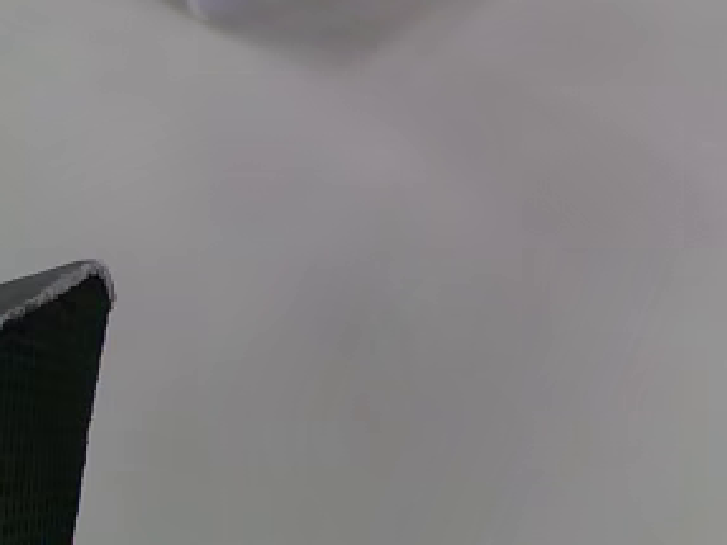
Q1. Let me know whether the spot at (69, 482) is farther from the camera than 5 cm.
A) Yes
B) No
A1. A) Yes

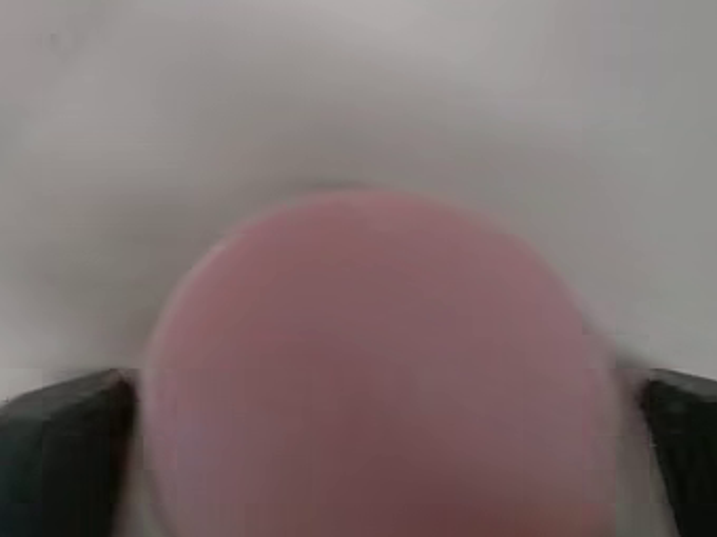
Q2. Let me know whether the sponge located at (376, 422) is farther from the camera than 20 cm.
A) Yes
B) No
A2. B) No

